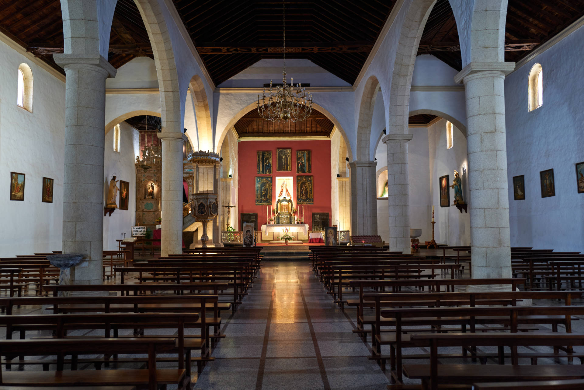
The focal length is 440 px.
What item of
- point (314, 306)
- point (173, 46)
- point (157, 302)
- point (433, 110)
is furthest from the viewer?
point (433, 110)

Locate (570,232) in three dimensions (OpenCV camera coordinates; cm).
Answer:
(735, 99, 1169)

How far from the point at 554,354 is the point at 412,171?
63.3 ft

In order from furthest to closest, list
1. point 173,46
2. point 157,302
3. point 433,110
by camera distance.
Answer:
point 433,110, point 173,46, point 157,302

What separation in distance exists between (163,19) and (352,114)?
31.6ft

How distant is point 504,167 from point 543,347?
8.93ft

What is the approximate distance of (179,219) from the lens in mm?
11508

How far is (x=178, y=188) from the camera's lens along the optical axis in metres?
11.7

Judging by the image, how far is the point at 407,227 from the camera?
1178cm

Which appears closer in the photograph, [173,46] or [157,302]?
[157,302]

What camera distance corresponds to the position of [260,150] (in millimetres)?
27125

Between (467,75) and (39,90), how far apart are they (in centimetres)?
1252

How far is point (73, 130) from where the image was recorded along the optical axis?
624 cm

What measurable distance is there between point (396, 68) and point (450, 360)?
908 cm

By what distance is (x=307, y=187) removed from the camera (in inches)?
1067

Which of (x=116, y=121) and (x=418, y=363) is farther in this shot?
(x=116, y=121)

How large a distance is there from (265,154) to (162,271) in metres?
20.0

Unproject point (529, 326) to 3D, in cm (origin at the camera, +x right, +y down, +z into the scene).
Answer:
(306, 169, 573)

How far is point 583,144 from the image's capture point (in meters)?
11.1

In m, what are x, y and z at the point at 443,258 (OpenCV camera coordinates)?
(4.29, 1.79, 12.55)

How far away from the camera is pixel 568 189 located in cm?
1177

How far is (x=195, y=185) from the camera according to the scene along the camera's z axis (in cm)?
1590

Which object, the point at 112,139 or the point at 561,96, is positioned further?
the point at 112,139
